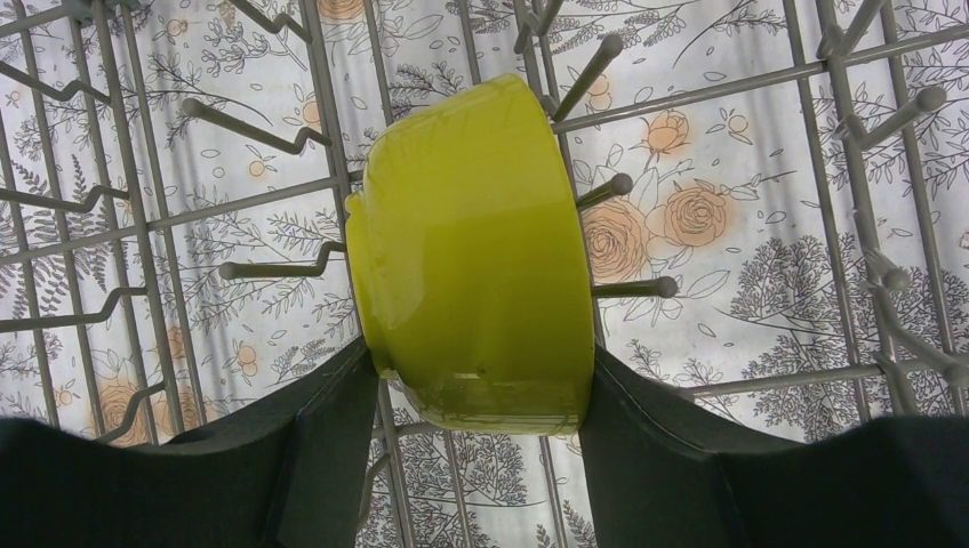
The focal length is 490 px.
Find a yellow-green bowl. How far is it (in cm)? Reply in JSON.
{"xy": [465, 250], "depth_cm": 10.4}
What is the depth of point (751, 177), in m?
0.212
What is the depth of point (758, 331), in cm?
21.4
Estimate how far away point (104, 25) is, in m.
0.264
